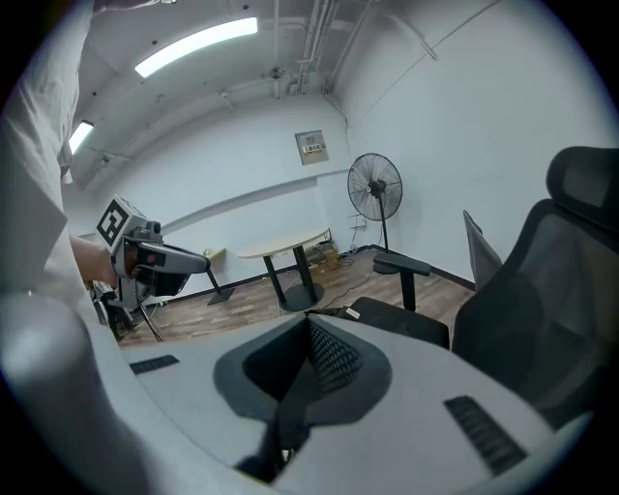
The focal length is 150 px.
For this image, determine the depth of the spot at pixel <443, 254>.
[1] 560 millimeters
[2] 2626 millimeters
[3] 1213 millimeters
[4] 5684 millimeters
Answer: 3
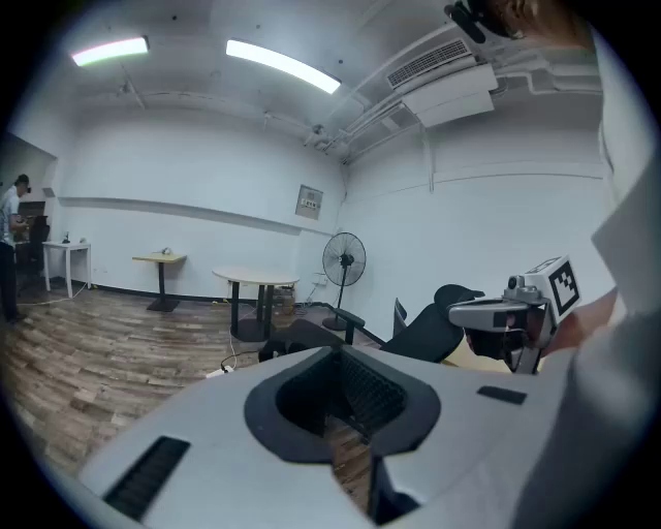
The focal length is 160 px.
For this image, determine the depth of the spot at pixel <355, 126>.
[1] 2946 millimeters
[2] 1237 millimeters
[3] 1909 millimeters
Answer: 3
